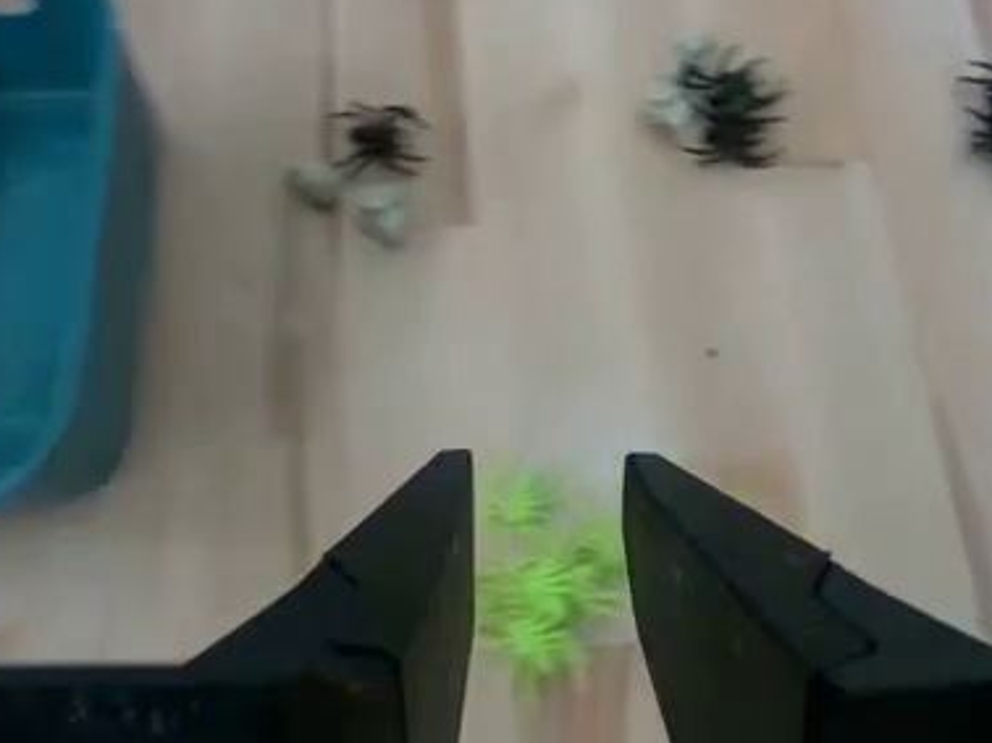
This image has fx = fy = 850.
Does the small black plastic spider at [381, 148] show up to the right of the hand in the frame? No.
For the gripper to back away from the small black plastic spider, is the correct image-space direction up or down? down
